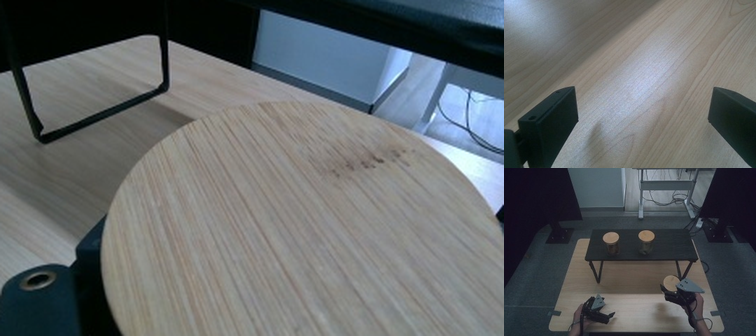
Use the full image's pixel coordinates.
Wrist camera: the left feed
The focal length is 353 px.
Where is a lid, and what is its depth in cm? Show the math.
Position in the image: (311, 232)
Endpoints: (102, 239), (502, 239)
Size in the image = 502 - 102 = 400 px
Real size ~ 7.9 cm
Distance from the camera = focal length * real size / size in the image = 353 * 7.9 / 400 = 7.0 cm
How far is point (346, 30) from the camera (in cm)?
15.2
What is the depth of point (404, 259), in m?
0.066
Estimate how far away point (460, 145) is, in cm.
175.5
